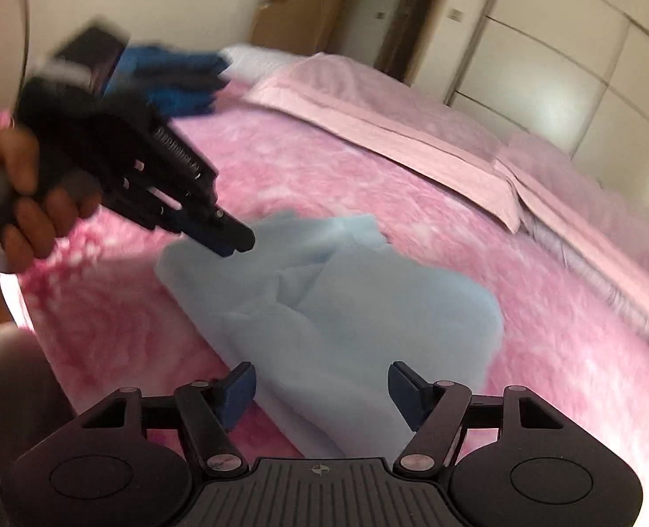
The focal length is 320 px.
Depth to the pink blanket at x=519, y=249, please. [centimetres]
roughly 63.2 centimetres

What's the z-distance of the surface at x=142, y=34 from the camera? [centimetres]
roughly 129.3 centimetres

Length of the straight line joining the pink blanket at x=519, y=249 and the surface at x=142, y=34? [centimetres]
roughly 201.1 centimetres

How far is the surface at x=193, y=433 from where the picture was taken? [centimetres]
roughly 6.4 centimetres

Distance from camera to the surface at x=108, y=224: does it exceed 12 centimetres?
yep

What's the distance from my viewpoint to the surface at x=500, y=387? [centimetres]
roughly 29.5 centimetres

